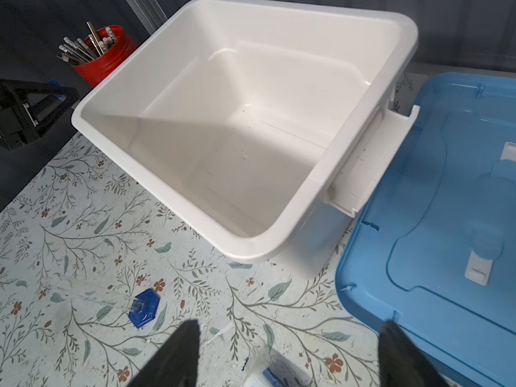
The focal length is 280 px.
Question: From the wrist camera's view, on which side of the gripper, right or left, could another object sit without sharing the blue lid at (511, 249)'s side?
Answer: Left.

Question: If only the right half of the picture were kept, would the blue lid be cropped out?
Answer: No.

